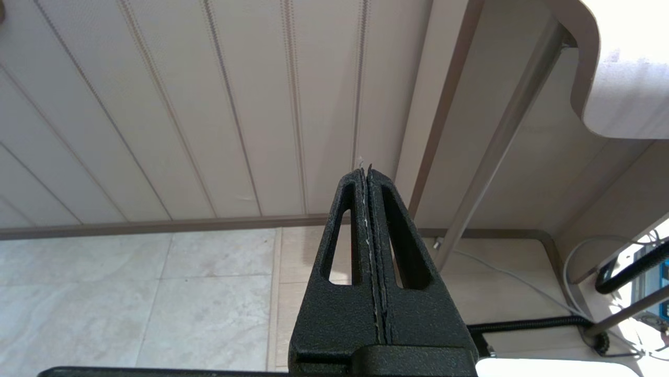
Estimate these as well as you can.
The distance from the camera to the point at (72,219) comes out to 0.97m.
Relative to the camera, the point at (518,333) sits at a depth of 0.87m.
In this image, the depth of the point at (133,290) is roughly 0.92m.
